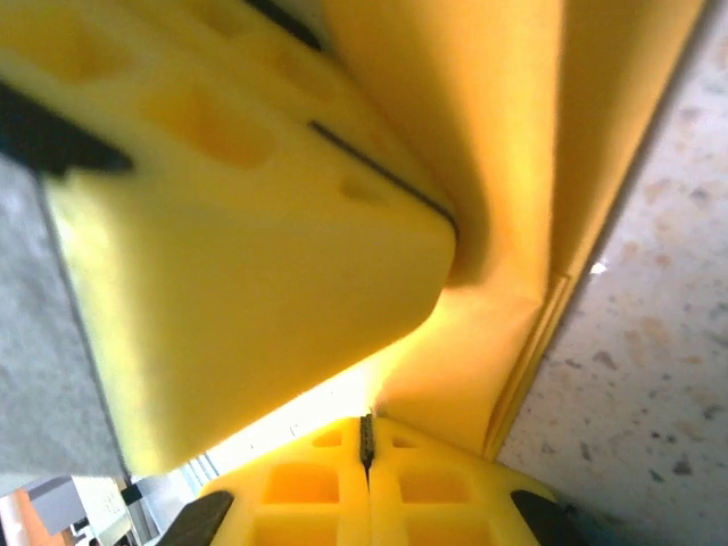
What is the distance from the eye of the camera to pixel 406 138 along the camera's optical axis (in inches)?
2.38

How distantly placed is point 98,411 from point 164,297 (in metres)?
0.015

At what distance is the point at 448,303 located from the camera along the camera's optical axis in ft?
0.216

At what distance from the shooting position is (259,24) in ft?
0.182

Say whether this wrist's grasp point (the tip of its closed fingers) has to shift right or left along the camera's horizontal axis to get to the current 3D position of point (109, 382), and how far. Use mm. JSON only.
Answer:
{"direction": "left", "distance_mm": 21}

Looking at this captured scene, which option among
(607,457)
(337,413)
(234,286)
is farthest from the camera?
(337,413)

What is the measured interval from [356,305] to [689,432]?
0.038 meters

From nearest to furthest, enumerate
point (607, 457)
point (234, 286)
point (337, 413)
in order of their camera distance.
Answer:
point (234, 286), point (607, 457), point (337, 413)

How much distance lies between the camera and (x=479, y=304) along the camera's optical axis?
0.061 m

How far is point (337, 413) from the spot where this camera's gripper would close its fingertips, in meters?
0.015

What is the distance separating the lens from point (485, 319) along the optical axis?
61 mm

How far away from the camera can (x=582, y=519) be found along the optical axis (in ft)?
0.199

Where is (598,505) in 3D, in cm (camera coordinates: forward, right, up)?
(5.8, 3.1, -3.0)

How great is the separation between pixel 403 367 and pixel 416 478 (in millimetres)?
18

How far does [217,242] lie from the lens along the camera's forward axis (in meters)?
0.030

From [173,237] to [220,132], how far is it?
0.013 metres

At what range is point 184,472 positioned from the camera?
1.024 feet

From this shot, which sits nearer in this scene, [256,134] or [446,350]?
[256,134]

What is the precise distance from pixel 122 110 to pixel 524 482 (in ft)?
0.218

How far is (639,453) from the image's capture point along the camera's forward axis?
51mm

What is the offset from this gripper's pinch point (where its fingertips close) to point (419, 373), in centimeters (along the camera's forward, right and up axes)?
(-1.7, 0.8, 1.8)

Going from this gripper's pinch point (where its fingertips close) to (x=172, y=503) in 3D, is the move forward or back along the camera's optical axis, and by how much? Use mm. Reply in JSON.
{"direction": "forward", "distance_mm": 348}

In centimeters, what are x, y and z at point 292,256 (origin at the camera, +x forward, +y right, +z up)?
(3.6, -0.6, 0.2)

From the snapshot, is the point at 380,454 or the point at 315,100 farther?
the point at 380,454

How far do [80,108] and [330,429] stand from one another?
68mm

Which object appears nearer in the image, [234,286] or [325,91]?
[234,286]

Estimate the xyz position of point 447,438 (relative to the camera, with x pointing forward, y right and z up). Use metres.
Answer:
(0.076, 0.014, -0.028)
